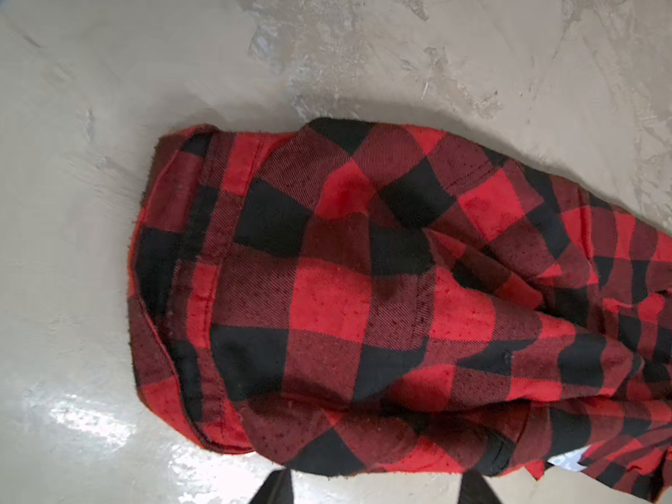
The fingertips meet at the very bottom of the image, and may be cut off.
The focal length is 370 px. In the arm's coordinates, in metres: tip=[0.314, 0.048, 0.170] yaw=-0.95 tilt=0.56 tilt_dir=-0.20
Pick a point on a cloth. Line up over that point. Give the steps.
Cloth: at (398, 306)
Going straight down, the gripper lands at: (281, 359)
Gap right in the picture ~ 0.056 m
Gap up in the picture ~ 0.027 m
Picture right, in the arm's axes = (cos(yaw), sin(yaw)) = (cos(-0.95), sin(-0.95)) = (0.582, -0.813)
Picture up, in the arm's axes = (-sin(yaw), cos(yaw)) = (0.813, 0.582)
Move = gap right * picture right + gap up * picture up = 0.056 * (0.582, -0.813) + 0.027 * (0.813, 0.582) = (0.055, -0.030) m
Target = tip + move = (0.314, 0.048) + (0.055, -0.030) = (0.369, 0.018) m
Distance to move = sqrt(0.055**2 + (-0.030)**2) = 0.063 m
Lined up before moving (within 0.02 m)? 0.063 >= 0.02, so no
